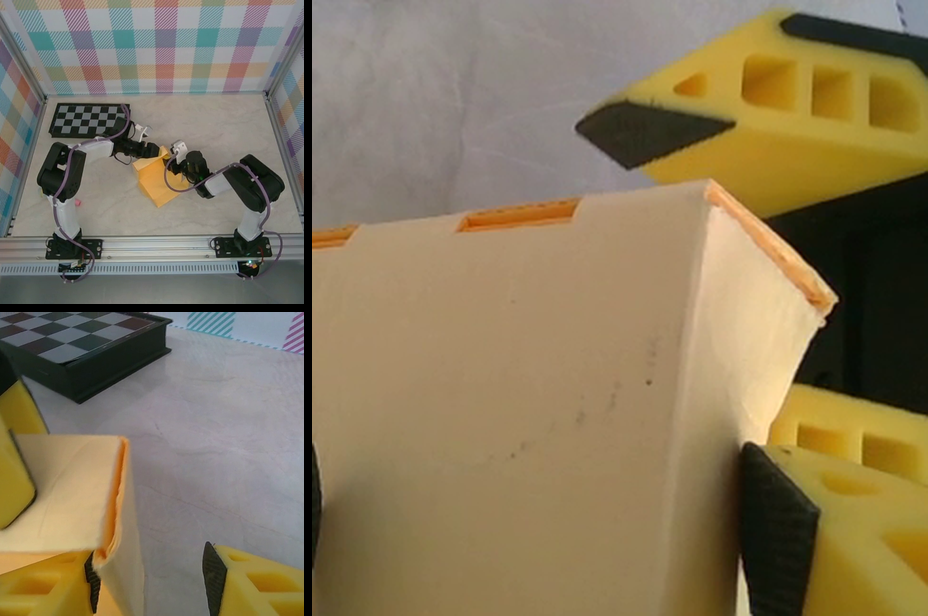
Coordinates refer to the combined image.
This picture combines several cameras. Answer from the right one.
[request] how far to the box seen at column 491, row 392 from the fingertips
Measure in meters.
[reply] 0.015 meters.
